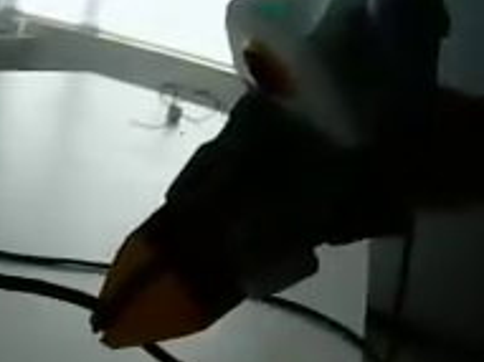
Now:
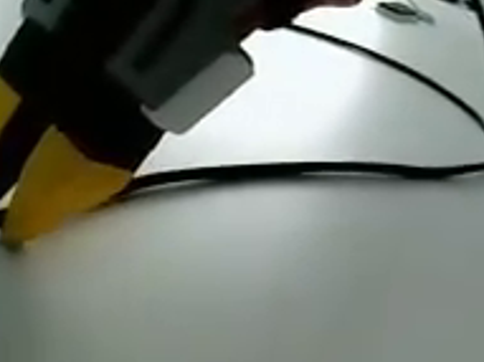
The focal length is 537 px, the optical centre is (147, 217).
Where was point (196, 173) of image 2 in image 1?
out of view
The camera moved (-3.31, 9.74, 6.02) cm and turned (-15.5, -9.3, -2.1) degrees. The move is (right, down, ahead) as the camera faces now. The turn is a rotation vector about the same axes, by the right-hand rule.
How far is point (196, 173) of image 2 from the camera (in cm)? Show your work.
Match in image 1: out of view, so can't triangulate
Depth by eye ≈ 23.9 cm
